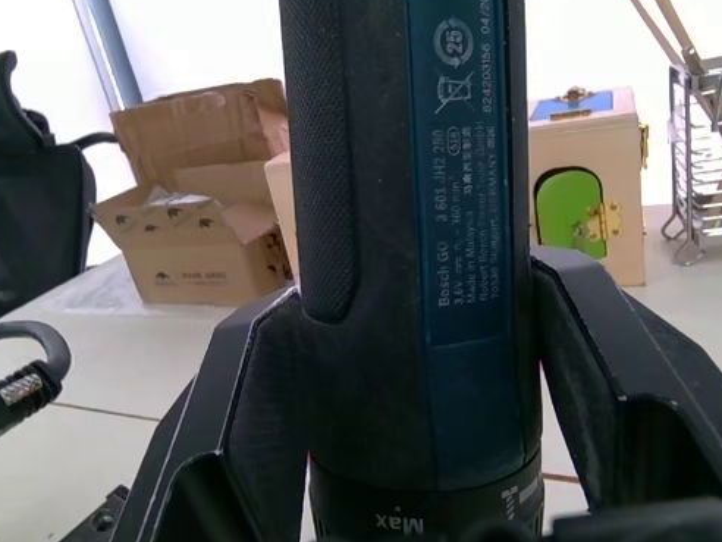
Q1. Which of the spot at pixel x=521, y=169 and the spot at pixel x=596, y=203 is at the front, depth-wise?
A1. the spot at pixel x=521, y=169

Q2. In this picture, how far from the camera is the spot at pixel x=449, y=131?
A2. 7.1 cm

Q3. Need depth of the spot at pixel x=710, y=403 from the camera.
A3. 6.1 cm

Q4. Need depth of the spot at pixel x=678, y=191 from the camera.
A4. 44.4 cm

Q5. Would the spot at pixel x=455, y=125 be farther from the viewpoint than the spot at pixel x=214, y=219?
A5. no

